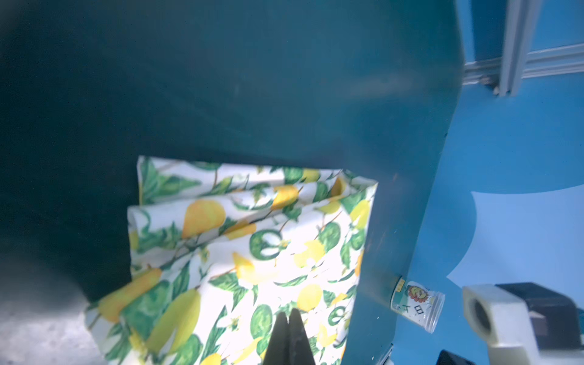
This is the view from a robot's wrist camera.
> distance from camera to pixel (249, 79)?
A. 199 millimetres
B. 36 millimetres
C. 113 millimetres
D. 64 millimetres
C
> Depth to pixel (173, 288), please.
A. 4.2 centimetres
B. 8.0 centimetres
B
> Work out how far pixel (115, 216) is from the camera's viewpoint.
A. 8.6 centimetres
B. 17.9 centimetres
A
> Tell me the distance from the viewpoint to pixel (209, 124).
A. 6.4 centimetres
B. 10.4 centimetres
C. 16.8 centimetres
B
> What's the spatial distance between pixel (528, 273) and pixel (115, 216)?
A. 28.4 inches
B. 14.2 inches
A
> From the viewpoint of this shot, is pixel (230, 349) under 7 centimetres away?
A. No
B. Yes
A
